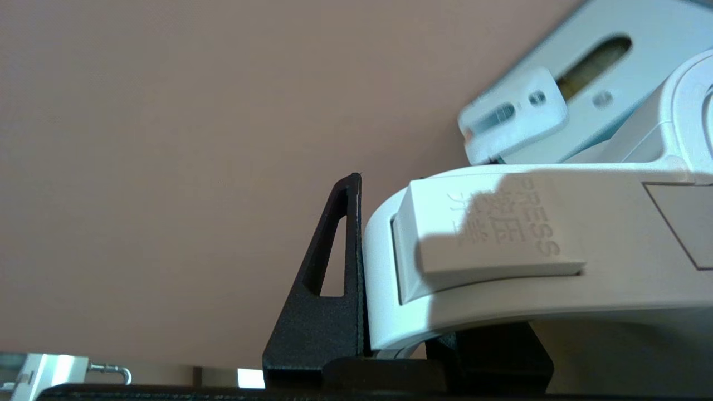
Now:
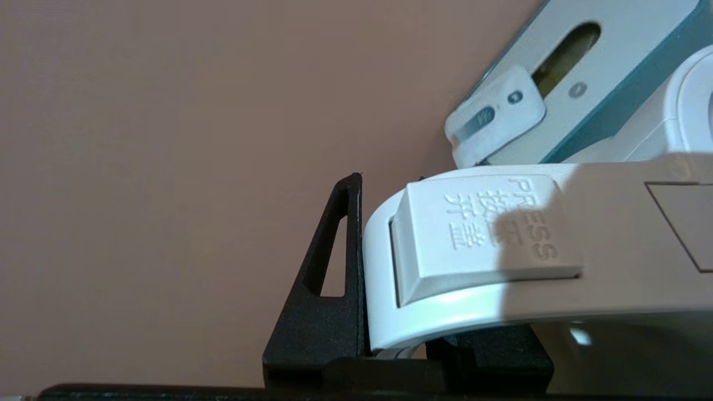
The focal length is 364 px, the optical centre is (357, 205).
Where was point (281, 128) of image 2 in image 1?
[297, 94]
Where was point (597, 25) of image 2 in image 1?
[628, 39]
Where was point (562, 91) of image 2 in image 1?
[585, 98]
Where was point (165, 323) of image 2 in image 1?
[136, 287]
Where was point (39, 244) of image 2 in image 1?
[8, 182]
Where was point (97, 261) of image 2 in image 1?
[73, 210]
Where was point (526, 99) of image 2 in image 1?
[548, 101]
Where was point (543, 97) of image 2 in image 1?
[566, 101]
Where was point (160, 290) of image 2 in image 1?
[137, 250]
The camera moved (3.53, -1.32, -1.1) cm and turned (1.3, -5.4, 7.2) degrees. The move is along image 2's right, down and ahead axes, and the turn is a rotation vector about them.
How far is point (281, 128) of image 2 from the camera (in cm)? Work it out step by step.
Match in image 1: (297, 94)
Lens distortion: small
Corrected for the turn = (297, 94) rotated by (-1.3, 5.4, -7.2) degrees = (319, 110)
Shift in x = 319 - 281 = 38 px
Pixels from centre = 319 - 357 = -38 px
Depth = (focal length * move right - pixels from centre * move ahead) / shift = (364 * 3.53 - (-38) * (-1.1)) / 38 = (1284.92 - 41.8) / 38 = 1243.12 / 38 = 32.7 cm
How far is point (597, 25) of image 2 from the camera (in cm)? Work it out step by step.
Match in image 1: (628, 39)
Lens distortion: small
Corrected for the turn = (628, 39) rotated by (-1.3, 5.4, -7.2) degrees = (657, 0)
Shift in x = 657 - 597 = 60 px
Pixels from centre = 657 - 357 = 300 px
Depth = (focal length * move right - pixels from centre * move ahead) / shift = (364 * 3.53 - 300 * (-1.1)) / 60 = (1284.92 - (-330)) / 60 = 1614.92 / 60 = 26.9 cm
